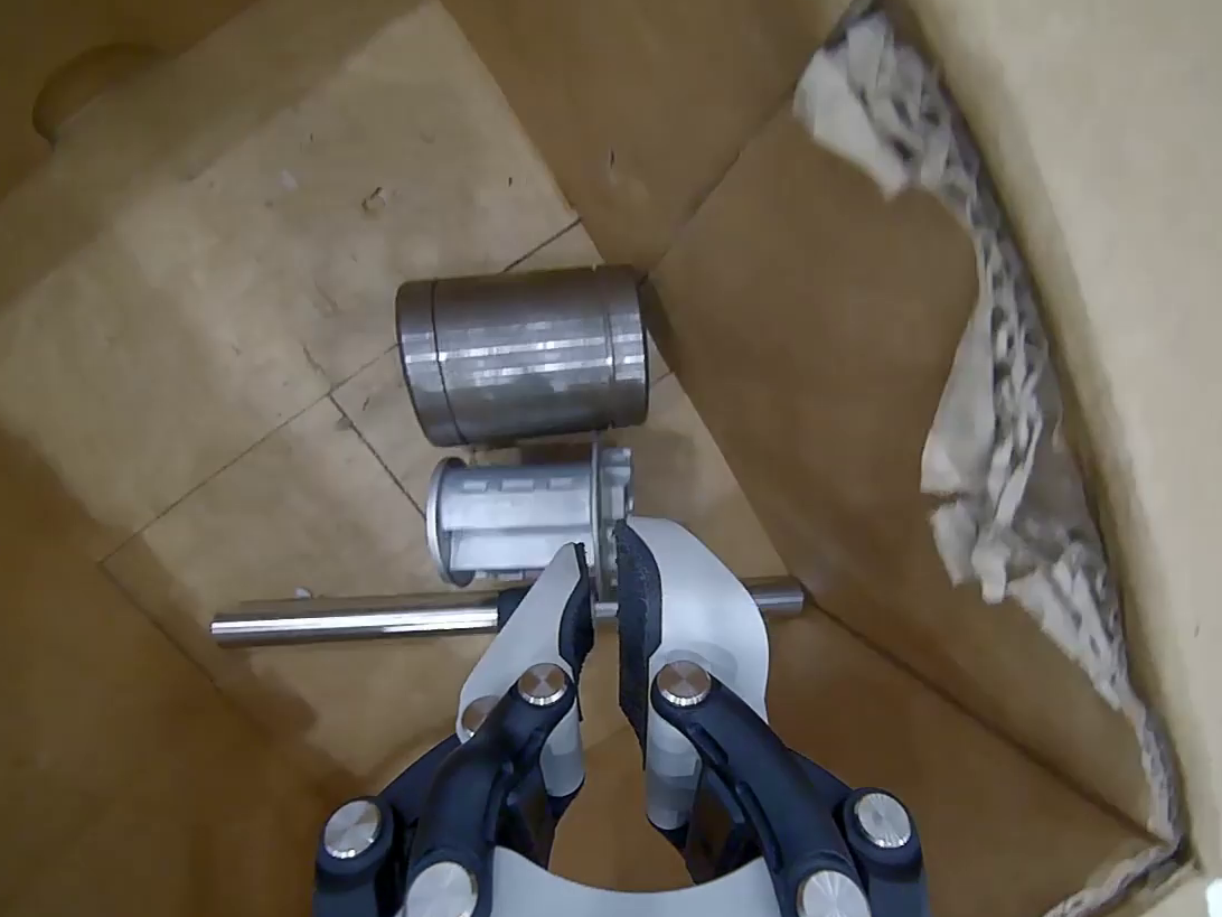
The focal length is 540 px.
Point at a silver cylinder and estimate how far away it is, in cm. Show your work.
Location: (526, 355)
Opposite edges: (403, 366), (646, 346)
Apparent size = √((646 − 403)² + (366 − 346)²) = 244 px
Physical size ≈ 6.7 cm
Depth = focal length × physical size / apparent size = 540 × 6.7 / 244 = 14.8 cm
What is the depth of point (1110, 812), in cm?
10.2
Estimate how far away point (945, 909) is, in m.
0.11
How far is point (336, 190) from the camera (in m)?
0.17
